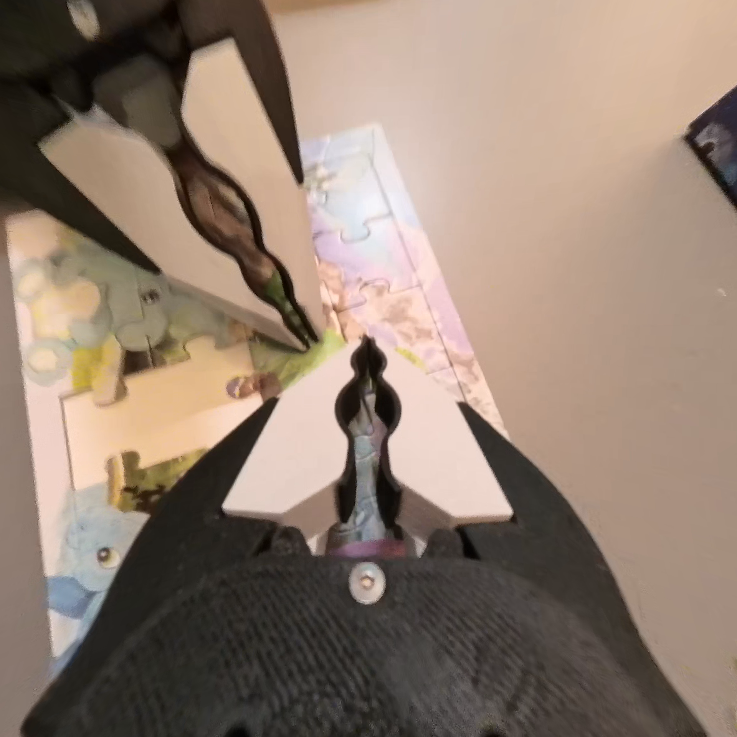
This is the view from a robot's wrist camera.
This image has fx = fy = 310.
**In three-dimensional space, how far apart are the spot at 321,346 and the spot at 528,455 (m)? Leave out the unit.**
0.113

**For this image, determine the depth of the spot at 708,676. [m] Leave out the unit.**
0.126

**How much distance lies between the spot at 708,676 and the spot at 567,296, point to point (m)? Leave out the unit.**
0.171

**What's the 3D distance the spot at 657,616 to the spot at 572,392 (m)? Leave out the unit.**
0.099

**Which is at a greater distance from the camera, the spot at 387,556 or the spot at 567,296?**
spot at 567,296

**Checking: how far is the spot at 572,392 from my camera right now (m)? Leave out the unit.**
0.153

